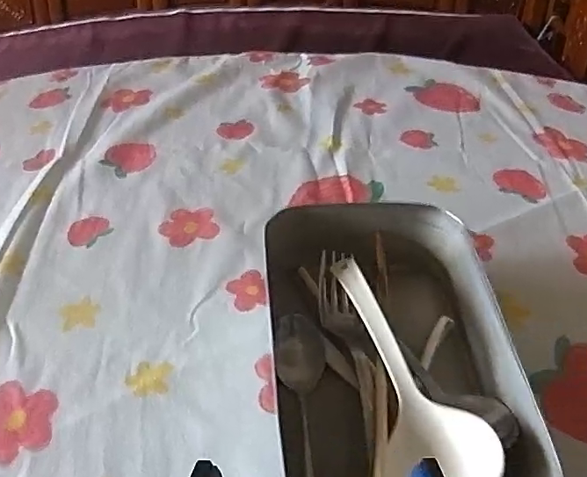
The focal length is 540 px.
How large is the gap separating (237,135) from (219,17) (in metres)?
0.710

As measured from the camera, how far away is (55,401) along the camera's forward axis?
0.919ft

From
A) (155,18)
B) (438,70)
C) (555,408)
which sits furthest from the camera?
(155,18)

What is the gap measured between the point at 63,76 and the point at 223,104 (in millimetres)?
237

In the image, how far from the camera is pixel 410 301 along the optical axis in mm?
339

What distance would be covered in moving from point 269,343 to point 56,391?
0.131 metres

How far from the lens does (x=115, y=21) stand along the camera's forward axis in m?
1.098

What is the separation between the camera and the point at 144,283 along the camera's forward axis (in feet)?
1.151

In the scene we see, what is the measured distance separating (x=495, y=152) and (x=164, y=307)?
0.341 meters

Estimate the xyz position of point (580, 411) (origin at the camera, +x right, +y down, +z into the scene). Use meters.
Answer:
(0.173, 0.098, 0.280)

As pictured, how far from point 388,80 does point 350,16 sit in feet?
1.919

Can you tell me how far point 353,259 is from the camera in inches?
13.86

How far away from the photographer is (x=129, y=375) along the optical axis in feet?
0.969

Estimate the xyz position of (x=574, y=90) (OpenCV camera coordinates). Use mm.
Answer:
(368, -213, 640)

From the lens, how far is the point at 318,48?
94.6 centimetres

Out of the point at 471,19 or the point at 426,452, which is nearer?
the point at 426,452

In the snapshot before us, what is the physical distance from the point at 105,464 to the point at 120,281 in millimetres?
134

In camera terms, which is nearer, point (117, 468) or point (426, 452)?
point (426, 452)

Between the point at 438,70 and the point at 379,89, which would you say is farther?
the point at 438,70

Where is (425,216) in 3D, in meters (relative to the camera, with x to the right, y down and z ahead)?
(0.082, -0.015, 0.332)

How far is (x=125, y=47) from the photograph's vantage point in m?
0.970

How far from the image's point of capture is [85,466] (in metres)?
0.251

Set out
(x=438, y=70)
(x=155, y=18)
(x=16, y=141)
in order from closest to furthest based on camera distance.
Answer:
1. (x=16, y=141)
2. (x=438, y=70)
3. (x=155, y=18)
